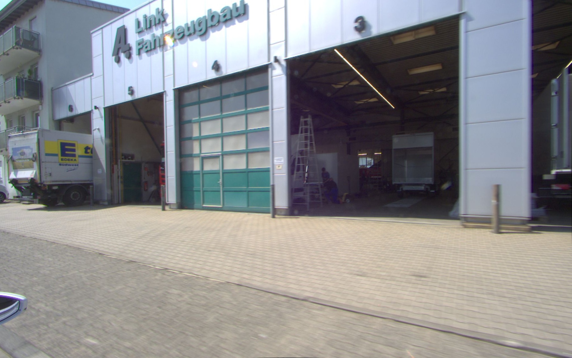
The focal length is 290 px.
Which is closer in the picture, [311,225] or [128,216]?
[311,225]

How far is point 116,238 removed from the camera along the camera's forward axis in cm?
688

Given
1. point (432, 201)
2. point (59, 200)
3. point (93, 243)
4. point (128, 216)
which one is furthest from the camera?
point (59, 200)

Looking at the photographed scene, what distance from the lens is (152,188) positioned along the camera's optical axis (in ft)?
58.4

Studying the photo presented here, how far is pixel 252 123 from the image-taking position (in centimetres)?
1015

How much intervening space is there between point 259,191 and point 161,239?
406cm

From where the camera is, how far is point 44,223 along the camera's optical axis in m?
9.28

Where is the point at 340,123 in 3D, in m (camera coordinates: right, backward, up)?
(5.78, -31.22, 6.26)

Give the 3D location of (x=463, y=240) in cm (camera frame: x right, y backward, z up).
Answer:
(347, -573, -105)

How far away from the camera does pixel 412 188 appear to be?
52.2ft

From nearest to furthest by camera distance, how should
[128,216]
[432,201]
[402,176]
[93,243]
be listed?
[93,243], [128,216], [432,201], [402,176]

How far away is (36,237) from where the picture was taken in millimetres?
7417

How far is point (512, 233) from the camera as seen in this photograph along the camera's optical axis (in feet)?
20.0

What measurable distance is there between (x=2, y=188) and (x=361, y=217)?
24.0 metres

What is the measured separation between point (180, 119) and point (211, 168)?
2634 mm

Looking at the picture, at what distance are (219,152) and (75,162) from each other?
900cm

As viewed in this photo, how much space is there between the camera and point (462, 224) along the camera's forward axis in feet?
23.5

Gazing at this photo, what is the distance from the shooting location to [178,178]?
12.1m

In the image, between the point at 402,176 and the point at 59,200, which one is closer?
the point at 59,200

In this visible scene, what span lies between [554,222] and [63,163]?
62.6ft

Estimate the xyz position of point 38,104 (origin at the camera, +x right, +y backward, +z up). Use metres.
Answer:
(-15.57, -18.37, 4.80)

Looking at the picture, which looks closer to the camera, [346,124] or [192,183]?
[192,183]

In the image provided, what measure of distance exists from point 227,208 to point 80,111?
11.4 metres
